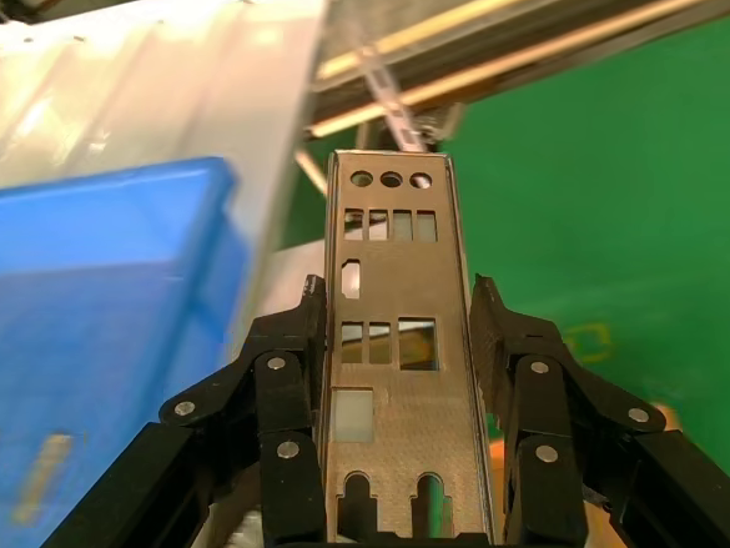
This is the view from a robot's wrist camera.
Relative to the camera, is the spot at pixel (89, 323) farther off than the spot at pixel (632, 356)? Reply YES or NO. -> NO
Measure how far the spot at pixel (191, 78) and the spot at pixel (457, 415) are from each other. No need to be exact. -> Approximately 53 cm
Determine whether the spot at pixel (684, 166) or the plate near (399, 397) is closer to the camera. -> The plate near (399, 397)
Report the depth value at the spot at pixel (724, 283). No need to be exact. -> Approximately 49 cm
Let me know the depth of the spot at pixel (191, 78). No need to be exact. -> Approximately 57 cm
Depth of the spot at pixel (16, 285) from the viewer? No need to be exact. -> Approximately 41 cm
